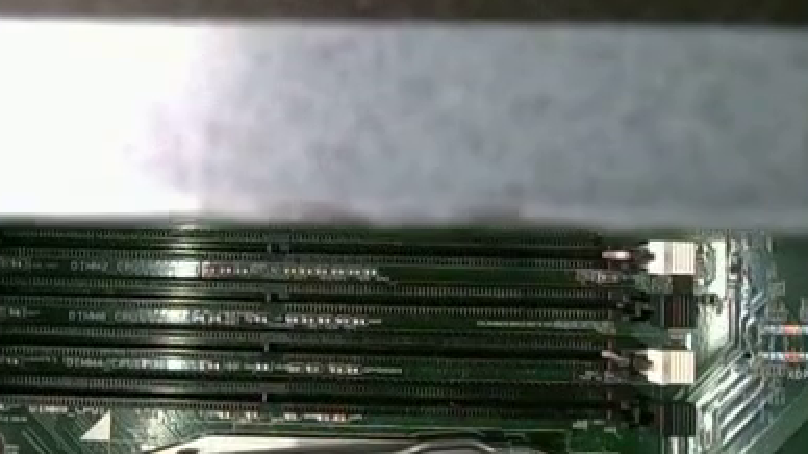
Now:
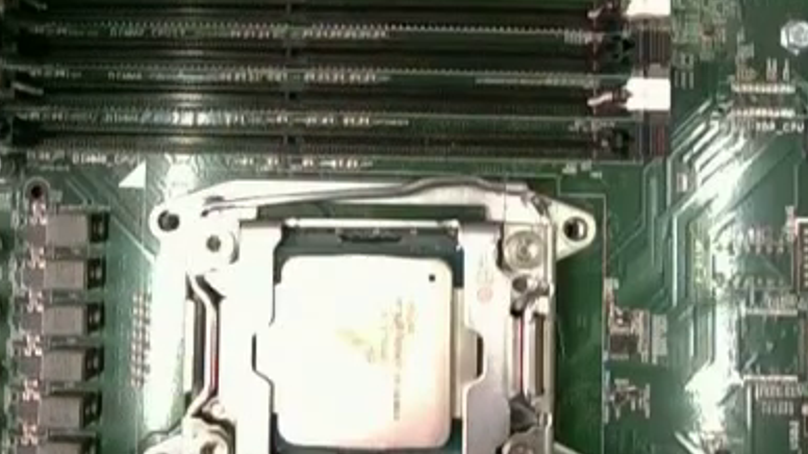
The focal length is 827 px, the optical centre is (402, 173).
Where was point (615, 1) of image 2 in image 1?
[633, 250]
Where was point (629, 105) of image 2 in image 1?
[649, 375]
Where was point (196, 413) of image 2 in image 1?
out of view
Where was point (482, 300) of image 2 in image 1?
out of view
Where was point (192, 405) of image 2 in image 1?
out of view
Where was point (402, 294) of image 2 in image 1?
out of view
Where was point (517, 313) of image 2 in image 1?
out of view
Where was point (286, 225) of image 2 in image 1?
out of view
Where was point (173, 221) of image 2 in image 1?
out of view
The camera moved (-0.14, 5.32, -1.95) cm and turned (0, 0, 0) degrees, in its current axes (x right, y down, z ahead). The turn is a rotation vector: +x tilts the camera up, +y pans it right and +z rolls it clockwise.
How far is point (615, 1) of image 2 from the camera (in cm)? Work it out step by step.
Match in image 1: (633, 250)
Lens distortion: small
With the camera's turn undone = (633, 250) rotated by (0, 0, 0) degrees = (633, 250)
Shift in y = 250 − 1 = 249 px
Pixels from centre = 250 − 173 = 77 px
Depth = (focal length × move down − pixels from centre × move ahead) / shift = (827 × 5.32 − 77 × (-1.95)) / 249 = (4399.64 − (-150.15)) / 249 = 4549.79 / 249 = 18.3 cm
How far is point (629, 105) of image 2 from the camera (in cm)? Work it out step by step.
Match in image 1: (649, 375)
Lens distortion: small
With the camera's turn undone = (649, 375) rotated by (0, 0, 0) degrees = (649, 375)
Shift in y = 375 − 105 = 270 px
Pixels from centre = 375 − 173 = 202 px
Depth = (focal length × move down − pixels from centre × move ahead) / shift = (827 × 5.32 − 202 × (-1.95)) / 270 = (4399.64 − (-393.9)) / 270 = 4793.54 / 270 = 17.8 cm
